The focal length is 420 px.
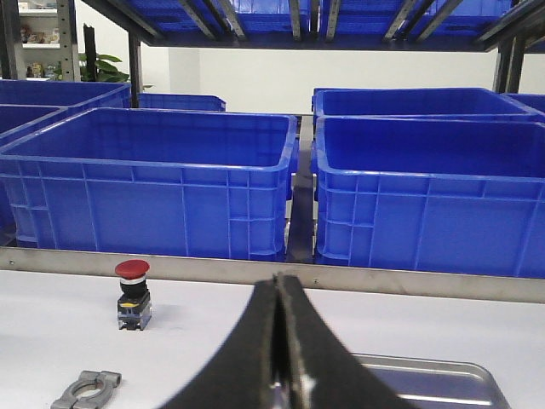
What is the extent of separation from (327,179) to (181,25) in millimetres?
1953

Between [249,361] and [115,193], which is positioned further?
[115,193]

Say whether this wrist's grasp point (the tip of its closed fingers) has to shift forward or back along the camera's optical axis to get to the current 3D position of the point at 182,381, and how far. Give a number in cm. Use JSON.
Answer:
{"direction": "forward", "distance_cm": 30.0}

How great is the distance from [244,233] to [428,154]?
0.436 m

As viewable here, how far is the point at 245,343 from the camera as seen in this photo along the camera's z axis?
0.265 ft

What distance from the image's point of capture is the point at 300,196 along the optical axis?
0.825 metres

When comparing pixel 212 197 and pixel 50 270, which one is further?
pixel 50 270

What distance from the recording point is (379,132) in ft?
2.697

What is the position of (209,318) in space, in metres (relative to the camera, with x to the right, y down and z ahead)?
(-0.075, 0.154, 0.526)

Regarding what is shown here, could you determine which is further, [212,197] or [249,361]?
[212,197]

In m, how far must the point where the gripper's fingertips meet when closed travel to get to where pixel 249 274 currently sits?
0.503

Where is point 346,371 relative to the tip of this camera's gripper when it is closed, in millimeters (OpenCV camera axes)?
(10, -2, -45)

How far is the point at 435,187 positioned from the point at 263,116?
0.399 m

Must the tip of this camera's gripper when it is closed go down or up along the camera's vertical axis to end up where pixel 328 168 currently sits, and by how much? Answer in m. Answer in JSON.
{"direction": "up", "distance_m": 0.067}

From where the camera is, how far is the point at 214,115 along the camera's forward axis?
84.5 centimetres

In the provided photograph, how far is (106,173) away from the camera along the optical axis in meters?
0.583

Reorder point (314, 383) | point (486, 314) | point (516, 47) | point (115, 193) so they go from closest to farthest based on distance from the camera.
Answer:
point (314, 383)
point (486, 314)
point (115, 193)
point (516, 47)

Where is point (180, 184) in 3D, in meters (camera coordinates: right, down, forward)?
(-0.124, -0.014, 0.577)

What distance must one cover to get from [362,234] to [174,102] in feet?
5.959

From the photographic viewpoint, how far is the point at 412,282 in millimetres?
589

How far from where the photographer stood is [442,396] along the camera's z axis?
0.400m

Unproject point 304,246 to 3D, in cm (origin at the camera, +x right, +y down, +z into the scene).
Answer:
(5.3, 7.9, 64.1)

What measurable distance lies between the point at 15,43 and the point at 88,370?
1283 mm

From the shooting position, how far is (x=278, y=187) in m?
0.570

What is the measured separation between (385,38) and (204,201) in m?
1.949

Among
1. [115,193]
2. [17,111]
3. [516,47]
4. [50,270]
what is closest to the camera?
[115,193]

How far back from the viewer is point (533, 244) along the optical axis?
0.559 m
